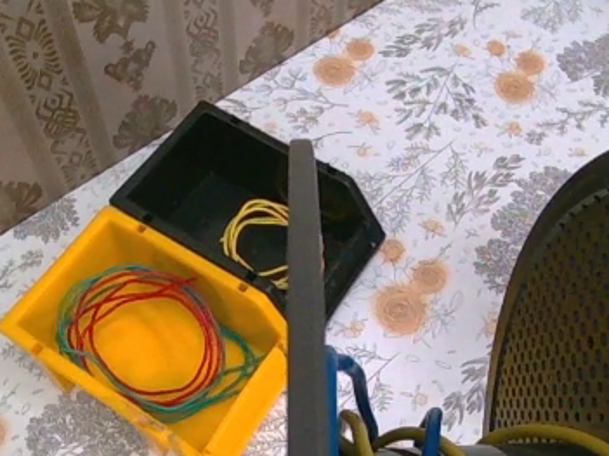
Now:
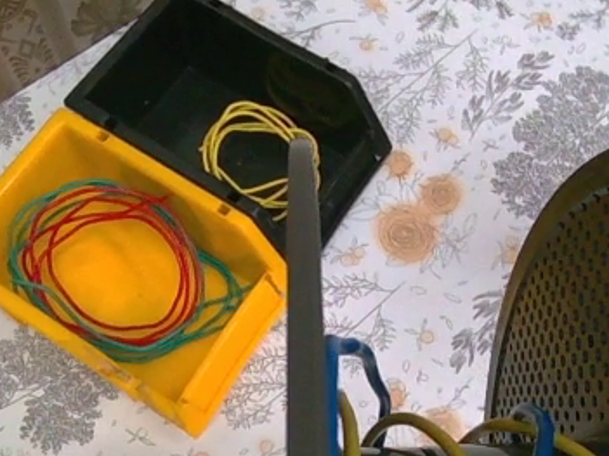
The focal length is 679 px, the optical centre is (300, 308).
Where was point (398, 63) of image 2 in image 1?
[389, 166]
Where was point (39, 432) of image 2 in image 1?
out of view
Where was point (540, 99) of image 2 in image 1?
[514, 194]
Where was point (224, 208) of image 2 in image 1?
[243, 286]
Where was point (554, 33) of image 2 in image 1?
[523, 139]
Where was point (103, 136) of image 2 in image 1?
[141, 228]
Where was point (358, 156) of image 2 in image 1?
[356, 243]
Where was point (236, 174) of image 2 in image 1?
[252, 260]
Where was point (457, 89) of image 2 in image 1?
[441, 187]
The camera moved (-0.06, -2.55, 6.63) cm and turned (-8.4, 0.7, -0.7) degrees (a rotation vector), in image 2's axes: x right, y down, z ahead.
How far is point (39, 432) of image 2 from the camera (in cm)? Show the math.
Same point in image 1: out of view, so can't triangulate
Depth by eye: about 43.0 cm
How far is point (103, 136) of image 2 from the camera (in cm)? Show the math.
Same point in image 1: (141, 228)
Lens distortion: small
Corrected for the turn = (141, 228) rotated by (8.4, -0.7, 0.7) degrees = (129, 122)
Disparity in x = 129 - 103 = 26 px
Pixels from centre = 129 - 300 = -171 px
Depth = (focal length * move right - pixels from centre * move ahead) / disparity = (679 * (-0.06) - (-171) * 6.63) / 26 = (-40.74 - (-1133.73)) / 26 = 1092.99 / 26 = 42.0 cm
